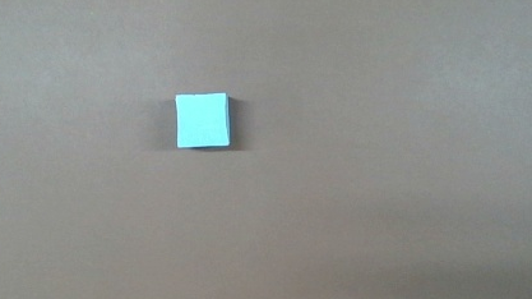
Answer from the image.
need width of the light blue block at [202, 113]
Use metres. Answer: 0.060 m.
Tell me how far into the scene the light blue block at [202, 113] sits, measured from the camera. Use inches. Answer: 22.8 in.
